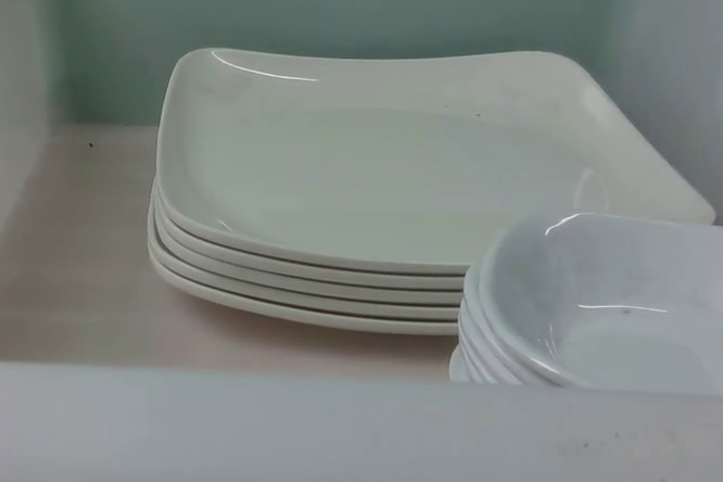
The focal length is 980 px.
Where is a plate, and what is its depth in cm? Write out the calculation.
Location: (344, 164)
Edges: (156, 160), (669, 165)
Size in the image = sqrt((669 - 156)^2 + (165 - 160)^2) = 513 px
Physical size: about 23.5 cm
Depth = focal length * physical size / size in the image = 980 * 23.5 / 513 = 44.9 cm
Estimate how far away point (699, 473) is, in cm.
13.6
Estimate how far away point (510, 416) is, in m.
0.143
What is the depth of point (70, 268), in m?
0.454
